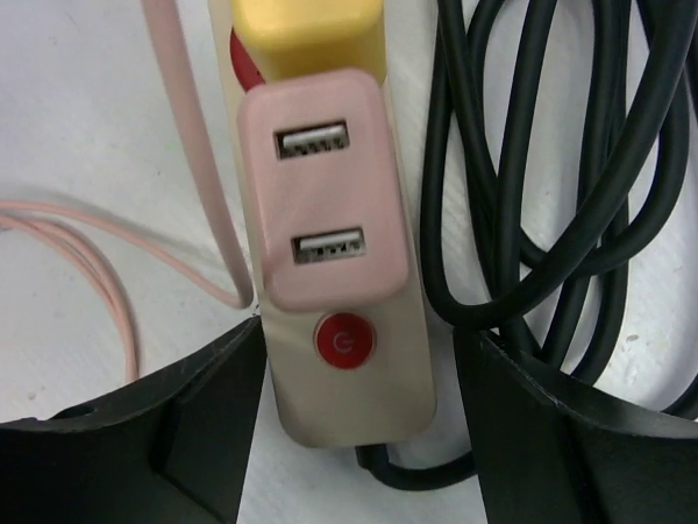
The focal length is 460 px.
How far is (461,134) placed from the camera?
0.14 metres

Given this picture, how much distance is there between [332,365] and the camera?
0.13 meters

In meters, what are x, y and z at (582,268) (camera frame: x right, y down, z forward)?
(0.067, 0.002, 0.129)

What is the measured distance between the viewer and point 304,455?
0.528ft

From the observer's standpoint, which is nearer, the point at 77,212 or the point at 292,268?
the point at 292,268

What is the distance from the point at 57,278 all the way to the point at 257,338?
87 mm

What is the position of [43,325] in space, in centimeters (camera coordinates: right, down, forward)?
(-11.2, 2.3, 17.0)

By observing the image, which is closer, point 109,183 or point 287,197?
point 287,197

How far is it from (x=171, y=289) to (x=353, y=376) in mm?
77

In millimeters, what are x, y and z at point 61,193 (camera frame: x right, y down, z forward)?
(-103, -24, 166)

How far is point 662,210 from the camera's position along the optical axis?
0.403 ft

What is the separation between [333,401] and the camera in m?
0.13

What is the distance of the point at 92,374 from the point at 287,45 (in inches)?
5.71

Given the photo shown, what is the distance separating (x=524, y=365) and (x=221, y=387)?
0.07 meters

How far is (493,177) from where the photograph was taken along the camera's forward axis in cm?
13.8

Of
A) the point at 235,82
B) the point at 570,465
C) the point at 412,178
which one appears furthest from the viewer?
the point at 412,178

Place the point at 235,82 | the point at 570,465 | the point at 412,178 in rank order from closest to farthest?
the point at 570,465 → the point at 235,82 → the point at 412,178

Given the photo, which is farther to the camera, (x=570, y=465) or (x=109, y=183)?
(x=109, y=183)

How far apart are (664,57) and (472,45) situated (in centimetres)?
6.0

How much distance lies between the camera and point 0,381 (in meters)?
0.17

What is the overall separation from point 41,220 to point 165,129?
5.8cm

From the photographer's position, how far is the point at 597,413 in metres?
0.07

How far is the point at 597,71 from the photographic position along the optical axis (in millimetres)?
130
